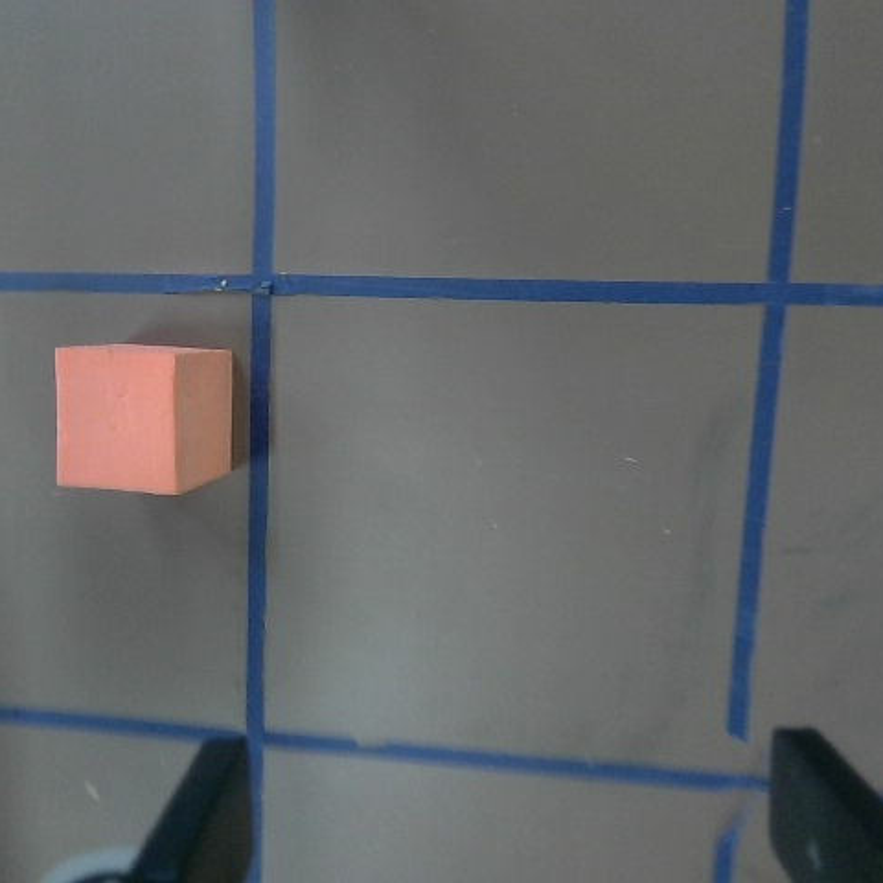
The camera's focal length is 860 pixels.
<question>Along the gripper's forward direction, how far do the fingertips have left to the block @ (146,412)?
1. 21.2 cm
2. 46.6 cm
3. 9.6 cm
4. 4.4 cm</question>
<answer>1</answer>
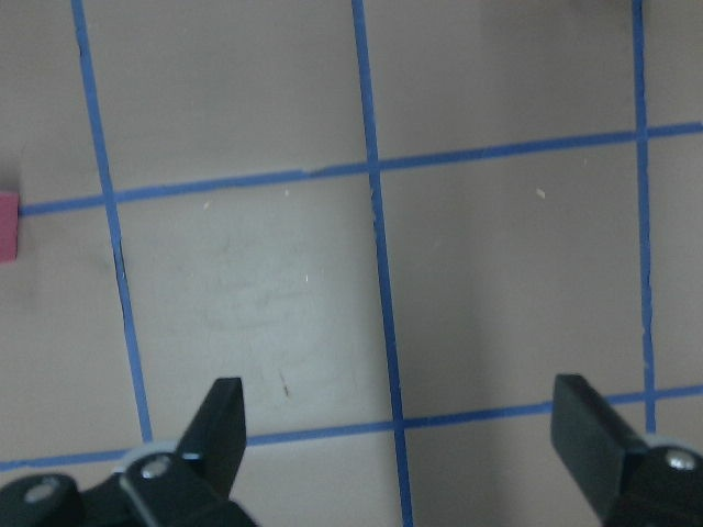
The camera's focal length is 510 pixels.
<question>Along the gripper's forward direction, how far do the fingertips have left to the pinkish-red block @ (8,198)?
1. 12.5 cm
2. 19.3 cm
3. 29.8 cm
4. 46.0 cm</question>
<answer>3</answer>
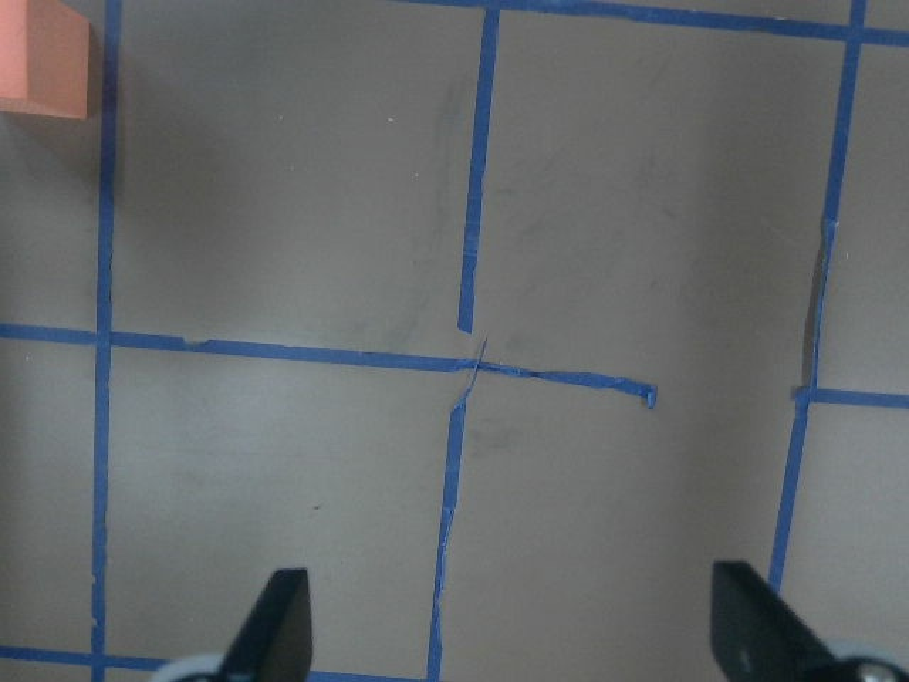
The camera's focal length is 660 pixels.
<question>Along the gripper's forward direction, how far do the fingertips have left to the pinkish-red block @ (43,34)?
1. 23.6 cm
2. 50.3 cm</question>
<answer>1</answer>
